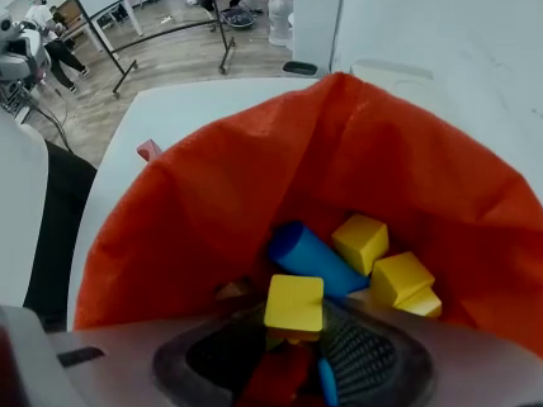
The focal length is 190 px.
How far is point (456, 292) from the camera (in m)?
0.09
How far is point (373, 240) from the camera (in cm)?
12.3
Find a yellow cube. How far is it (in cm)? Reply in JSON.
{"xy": [362, 240], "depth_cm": 12.4}
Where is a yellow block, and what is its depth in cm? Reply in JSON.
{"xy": [399, 277], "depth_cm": 10.9}
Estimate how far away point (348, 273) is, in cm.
12.9
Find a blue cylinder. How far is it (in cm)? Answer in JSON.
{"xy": [294, 249], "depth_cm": 10.6}
